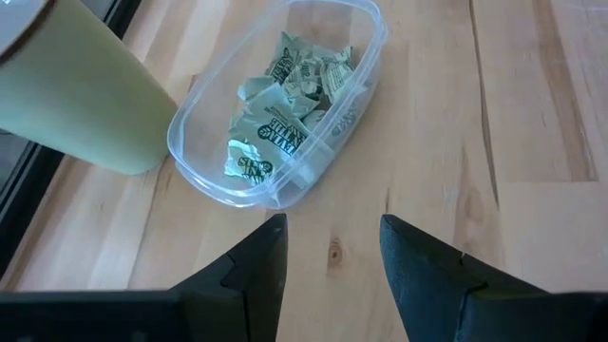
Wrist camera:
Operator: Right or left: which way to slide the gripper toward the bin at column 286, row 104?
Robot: left
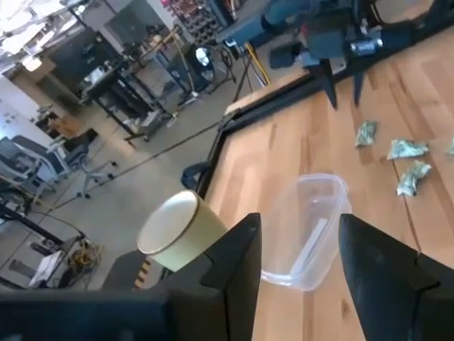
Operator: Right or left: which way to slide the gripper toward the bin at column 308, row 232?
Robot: right
